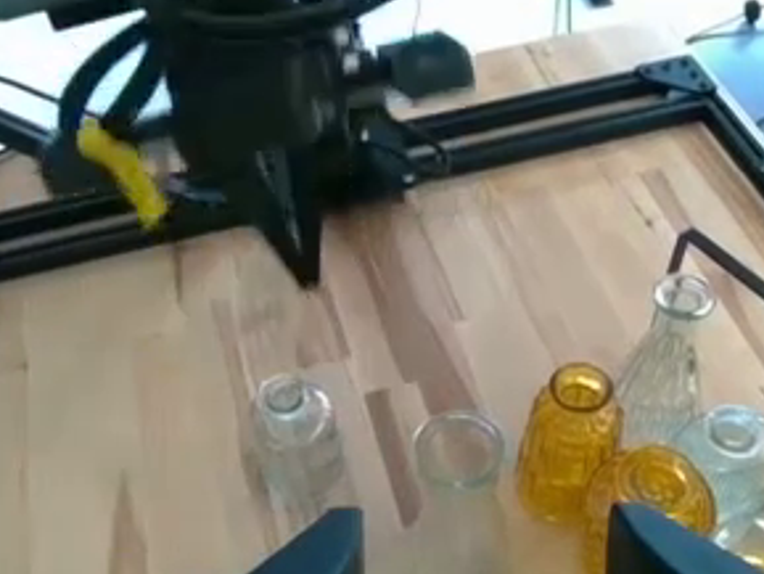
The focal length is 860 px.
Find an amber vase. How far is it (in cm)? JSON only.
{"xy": [569, 437], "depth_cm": 49.9}
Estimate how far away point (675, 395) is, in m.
0.533
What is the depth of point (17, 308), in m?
0.764
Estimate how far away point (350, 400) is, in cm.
68.4
